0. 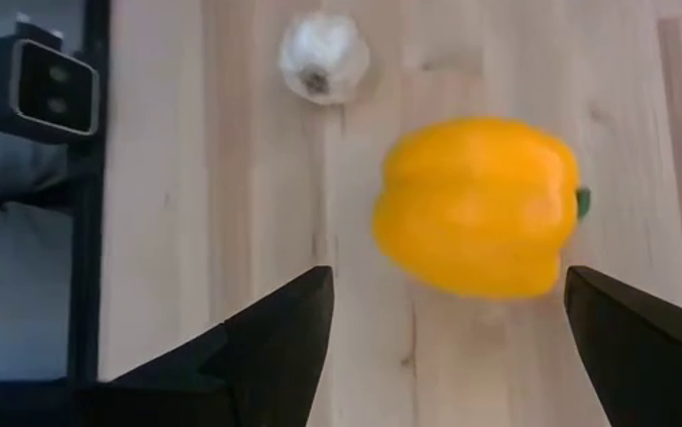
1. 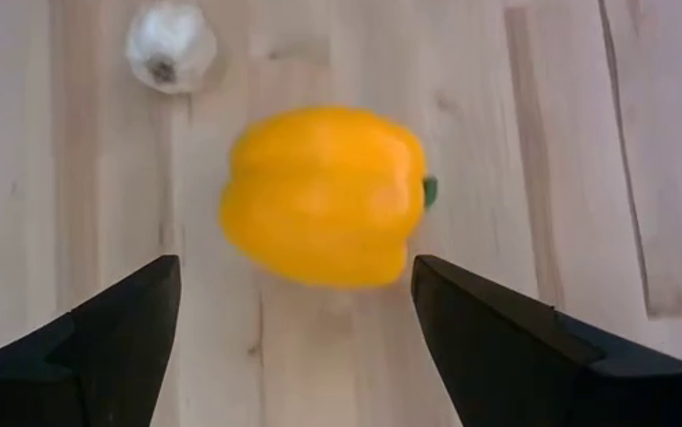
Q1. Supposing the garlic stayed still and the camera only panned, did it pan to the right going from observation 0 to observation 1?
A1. Yes

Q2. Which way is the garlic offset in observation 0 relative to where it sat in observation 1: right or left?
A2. Right

